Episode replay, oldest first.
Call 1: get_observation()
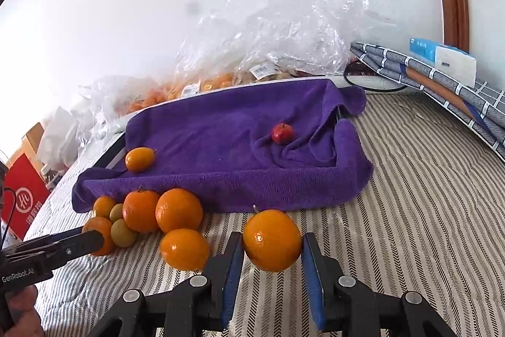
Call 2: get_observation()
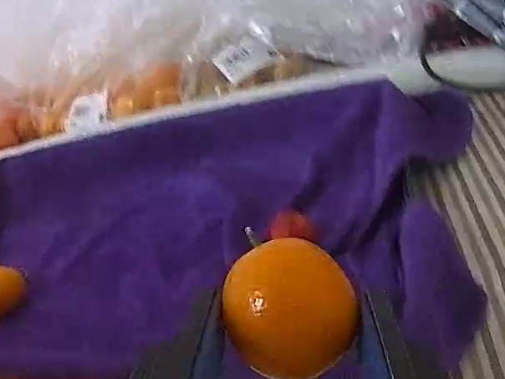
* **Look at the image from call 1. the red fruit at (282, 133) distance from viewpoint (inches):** 9.1
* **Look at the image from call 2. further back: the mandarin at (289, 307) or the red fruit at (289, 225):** red fruit
